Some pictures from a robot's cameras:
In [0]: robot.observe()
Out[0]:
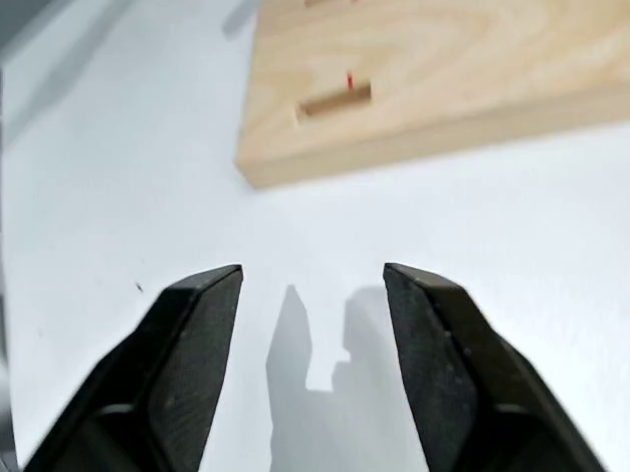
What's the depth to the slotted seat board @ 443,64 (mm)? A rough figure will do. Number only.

148

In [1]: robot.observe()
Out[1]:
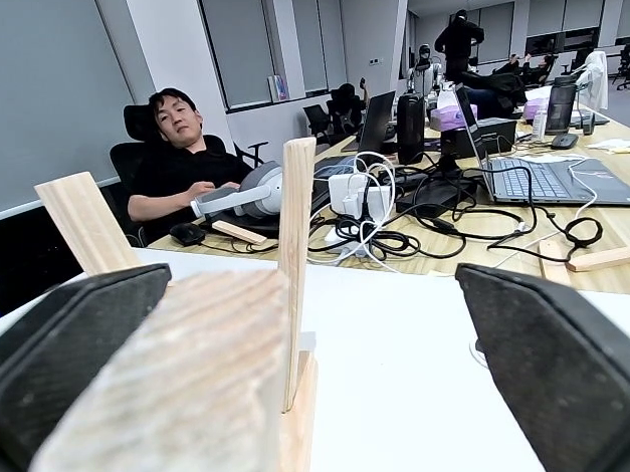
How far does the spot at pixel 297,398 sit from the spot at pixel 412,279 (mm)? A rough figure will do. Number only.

246

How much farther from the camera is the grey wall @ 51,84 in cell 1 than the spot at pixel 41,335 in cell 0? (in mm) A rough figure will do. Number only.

1082

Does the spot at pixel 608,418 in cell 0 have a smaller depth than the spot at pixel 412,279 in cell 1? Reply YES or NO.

YES

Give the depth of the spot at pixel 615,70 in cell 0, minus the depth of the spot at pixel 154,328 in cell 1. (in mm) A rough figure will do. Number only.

48

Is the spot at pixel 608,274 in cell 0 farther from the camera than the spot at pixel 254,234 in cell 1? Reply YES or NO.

NO

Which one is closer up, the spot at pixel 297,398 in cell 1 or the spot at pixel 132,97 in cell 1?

spot at pixel 297,398 in cell 1

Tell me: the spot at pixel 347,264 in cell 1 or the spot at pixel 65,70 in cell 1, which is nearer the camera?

spot at pixel 347,264 in cell 1

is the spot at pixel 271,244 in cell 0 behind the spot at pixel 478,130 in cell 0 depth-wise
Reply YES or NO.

YES

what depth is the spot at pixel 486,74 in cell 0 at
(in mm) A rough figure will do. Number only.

138

